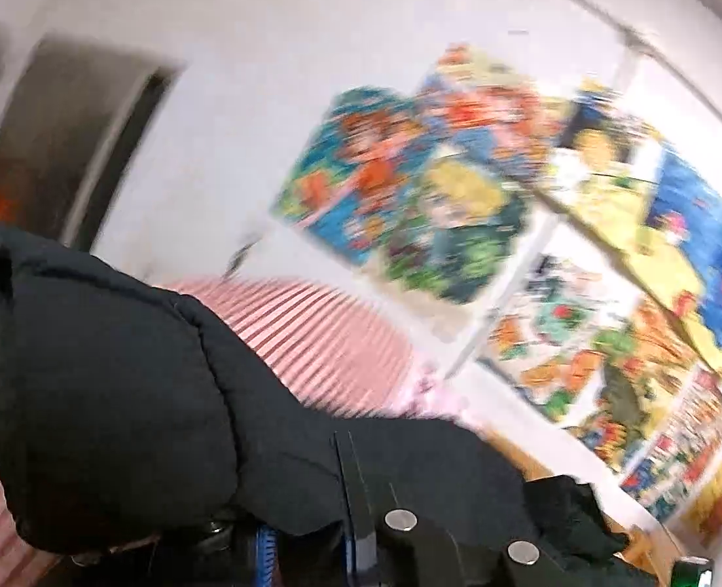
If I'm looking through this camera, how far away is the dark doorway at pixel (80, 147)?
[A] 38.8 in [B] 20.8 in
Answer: A
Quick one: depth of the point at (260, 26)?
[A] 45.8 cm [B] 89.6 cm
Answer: B
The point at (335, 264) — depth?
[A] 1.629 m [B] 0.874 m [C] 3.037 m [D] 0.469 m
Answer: B
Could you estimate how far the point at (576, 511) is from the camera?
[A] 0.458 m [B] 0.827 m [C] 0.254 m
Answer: A
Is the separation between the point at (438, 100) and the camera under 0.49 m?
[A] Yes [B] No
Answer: B
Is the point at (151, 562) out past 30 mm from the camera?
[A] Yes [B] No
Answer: A
